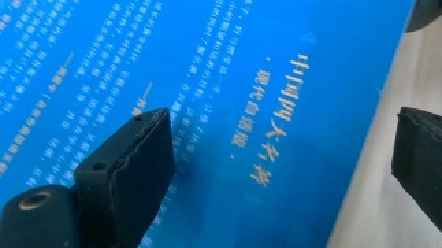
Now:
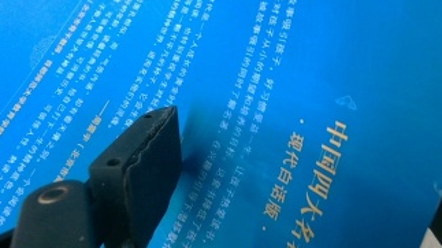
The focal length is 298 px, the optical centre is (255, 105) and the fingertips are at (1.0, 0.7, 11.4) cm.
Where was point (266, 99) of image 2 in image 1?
[234, 43]
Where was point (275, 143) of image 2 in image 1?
[243, 80]
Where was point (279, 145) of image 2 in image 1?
[247, 82]
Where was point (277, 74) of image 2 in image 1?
[245, 22]
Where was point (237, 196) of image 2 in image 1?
[206, 131]
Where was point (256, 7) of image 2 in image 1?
out of view
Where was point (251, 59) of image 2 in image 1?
[220, 10]
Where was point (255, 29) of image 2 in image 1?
out of view
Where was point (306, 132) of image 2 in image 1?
[272, 67]
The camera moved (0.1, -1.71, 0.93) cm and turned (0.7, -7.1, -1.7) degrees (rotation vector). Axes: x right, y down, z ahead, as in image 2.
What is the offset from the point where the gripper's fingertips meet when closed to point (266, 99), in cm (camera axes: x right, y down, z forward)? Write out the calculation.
Match in image 1: (234, 43)
Lens distortion: small
Corrected for the turn = (234, 43) rotated by (-0.7, 7.1, 1.7) degrees = (273, 47)
Disparity in y = 47 - 99 = -52 px
Pixels from centre = 47 - 105 = -58 px
Depth = (focal length * move down - pixels from centre * move ahead) / disparity = (298 * (-1.71) - (-58) * 0.93) / (-52) = (-509.58 - (-53.94)) / (-52) = -455.64 / (-52) = 8.8 cm
Right of the camera = (x - centre x) * depth / focal length = (266 - 255) * 8.8 / 298 = 0.3 cm
Down from the camera = (y - centre y) * depth / focal length = (99 - 105) * 8.8 / 298 = -0.2 cm
Offset = (right, down, depth) - fingertips = (0.3, -0.2, 8.8) - (1.0, 0.7, 11.4) = (-0.7, -0.9, -2.6) cm
Between the fingers? maybe
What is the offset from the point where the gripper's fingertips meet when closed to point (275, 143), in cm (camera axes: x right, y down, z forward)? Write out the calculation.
Match in image 1: (243, 80)
Lens distortion: small
Corrected for the turn = (243, 80) rotated by (-0.7, 7.1, 1.7) degrees = (281, 84)
Disparity in y = 84 - 143 = -59 px
Pixels from centre = 84 - 105 = -21 px
Depth = (focal length * move down - pixels from centre * move ahead) / disparity = (298 * (-1.71) - (-21) * 0.93) / (-59) = (-509.58 - (-19.53)) / (-59) = -490.05 / (-59) = 8.3 cm
Right of the camera = (x - centre x) * depth / focal length = (275 - 255) * 8.3 / 298 = 0.6 cm
Down from the camera = (y - centre y) * depth / focal length = (143 - 105) * 8.3 / 298 = 1.1 cm
Offset = (right, down, depth) - fingertips = (0.6, 1.1, 8.3) - (1.0, 0.7, 11.4) = (-0.4, 0.4, -3.1) cm
Between the fingers? maybe
